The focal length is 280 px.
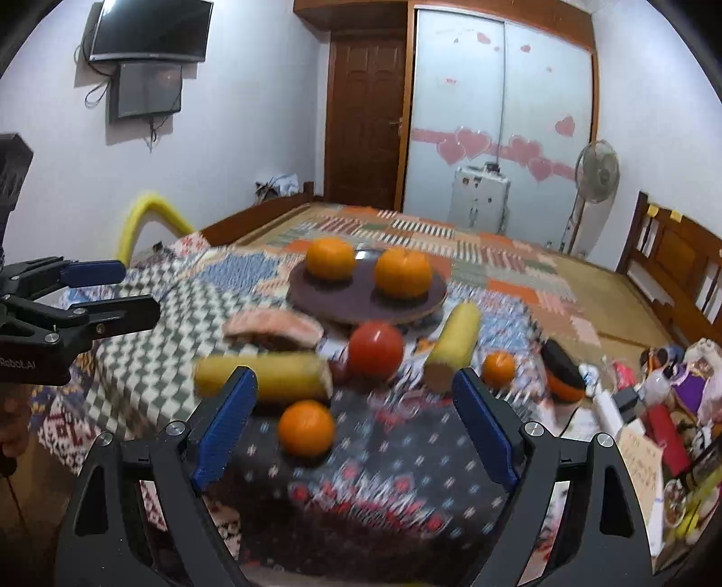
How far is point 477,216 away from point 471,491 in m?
1.808

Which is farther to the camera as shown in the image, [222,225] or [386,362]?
[222,225]

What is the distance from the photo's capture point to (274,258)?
1.463 feet

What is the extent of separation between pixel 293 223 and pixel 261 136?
1.173 meters

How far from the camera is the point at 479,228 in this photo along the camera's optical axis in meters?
1.678

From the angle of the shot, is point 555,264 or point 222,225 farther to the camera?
point 555,264

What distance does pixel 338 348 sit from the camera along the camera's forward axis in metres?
0.267

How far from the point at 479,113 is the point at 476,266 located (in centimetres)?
151.7

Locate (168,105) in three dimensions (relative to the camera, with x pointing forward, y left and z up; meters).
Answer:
(0.884, 0.898, 0.944)

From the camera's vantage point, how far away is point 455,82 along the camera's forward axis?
1.511 meters

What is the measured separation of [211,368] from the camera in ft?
0.624

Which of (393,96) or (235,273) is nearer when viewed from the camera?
(235,273)

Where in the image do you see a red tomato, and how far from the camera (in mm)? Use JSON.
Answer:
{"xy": [376, 349], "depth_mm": 213}

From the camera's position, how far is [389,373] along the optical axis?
22.0cm

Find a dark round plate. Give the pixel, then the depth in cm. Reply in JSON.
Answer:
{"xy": [361, 300], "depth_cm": 33.0}

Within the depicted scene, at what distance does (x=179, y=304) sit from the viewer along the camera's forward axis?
0.315 m

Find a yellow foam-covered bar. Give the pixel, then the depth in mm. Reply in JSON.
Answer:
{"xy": [151, 202], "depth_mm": 1052}

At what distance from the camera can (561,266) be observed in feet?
3.339

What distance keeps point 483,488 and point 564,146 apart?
236.7 cm

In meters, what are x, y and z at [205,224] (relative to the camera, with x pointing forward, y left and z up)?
(1.525, 0.918, 0.471)
